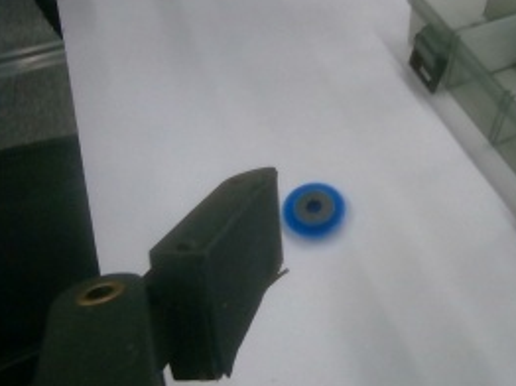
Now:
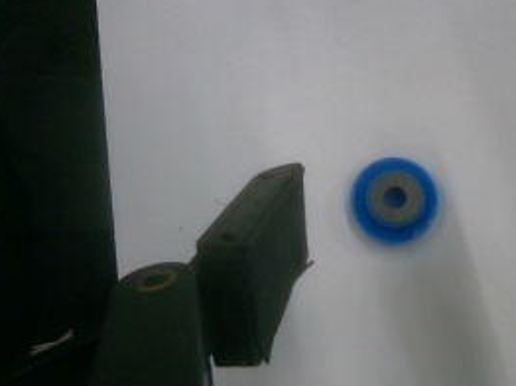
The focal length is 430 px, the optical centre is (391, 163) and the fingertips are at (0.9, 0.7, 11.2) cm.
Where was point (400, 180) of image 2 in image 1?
[318, 195]
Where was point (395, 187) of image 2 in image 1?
[314, 200]
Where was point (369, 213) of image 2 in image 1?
[295, 218]
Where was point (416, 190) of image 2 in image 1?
[329, 200]
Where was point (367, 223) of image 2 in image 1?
[294, 225]
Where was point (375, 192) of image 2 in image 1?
[299, 204]
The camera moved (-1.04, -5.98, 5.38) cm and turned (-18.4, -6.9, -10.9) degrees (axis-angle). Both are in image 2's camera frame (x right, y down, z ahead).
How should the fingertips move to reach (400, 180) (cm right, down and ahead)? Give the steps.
Same point in image 1: (318, 195)
Lens distortion: small
Corrected for the turn = (318, 195) rotated by (18.4, 6.9, 10.9) degrees = (378, 46)
Parallax in y = 46 − 180 = -134 px
Pixels from centre = 46 − 163 = -117 px
Depth = (focal length × move down − pixels from centre × move ahead) / parallax = (430 × (-5.98) − (-117) × 5.38) / (-134) = (-2571.4 − (-629.46)) / (-134) = -1941.94 / (-134) = 14.5 cm
Right of the camera = (x − centre x) × depth / focal length = (400 − 391) × 14.5 / 430 = 0.3 cm
Down from the camera = (y − centre y) × depth / focal length = (180 − 163) × 14.5 / 430 = 0.6 cm
Offset = (right, down, depth) − fingertips = (0.3, 0.6, 14.5) − (0.9, 0.7, 11.2) = (-0.6, -0.1, 3.3) cm
Between the fingers? no
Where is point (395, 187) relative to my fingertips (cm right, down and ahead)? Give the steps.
Same point in image 1: (314, 200)
Lens distortion: small
Corrected for the turn = (314, 200) rotated by (18.4, 6.9, 10.9) degrees = (373, 50)
Parallax in y = 50 − 187 = -137 px
Pixels from centre = 50 − 163 = -113 px
Depth = (focal length × move down − pixels from centre × move ahead) / parallax = (430 × (-5.98) − (-113) × 5.38) / (-137) = (-2571.4 − (-607.94)) / (-137) = -1963.46 / (-137) = 14.3 cm
Right of the camera = (x − centre x) × depth / focal length = (395 − 391) × 14.3 / 430 = 0.1 cm
Down from the camera = (y − centre y) × depth / focal length = (187 − 163) × 14.3 / 430 = 0.8 cm
Offset = (right, down, depth) − fingertips = (0.1, 0.8, 14.3) − (0.9, 0.7, 11.2) = (-0.8, 0.1, 3.1) cm
Between the fingers? no
